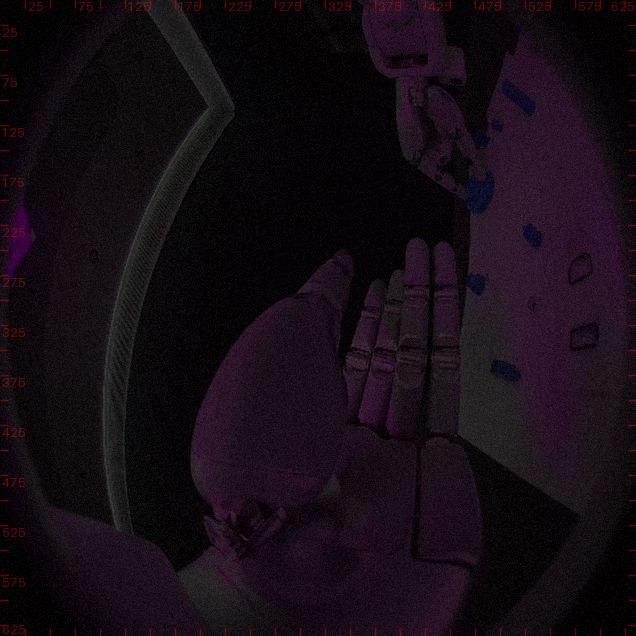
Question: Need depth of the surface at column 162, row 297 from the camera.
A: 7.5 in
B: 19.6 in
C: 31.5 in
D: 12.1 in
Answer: C

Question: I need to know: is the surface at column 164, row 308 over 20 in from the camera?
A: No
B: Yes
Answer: B

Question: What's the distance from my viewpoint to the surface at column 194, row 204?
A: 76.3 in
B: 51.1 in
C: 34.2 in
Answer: C

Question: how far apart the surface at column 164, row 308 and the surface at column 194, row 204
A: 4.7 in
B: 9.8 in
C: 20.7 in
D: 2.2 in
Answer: C

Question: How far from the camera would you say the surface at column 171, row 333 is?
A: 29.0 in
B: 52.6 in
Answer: A

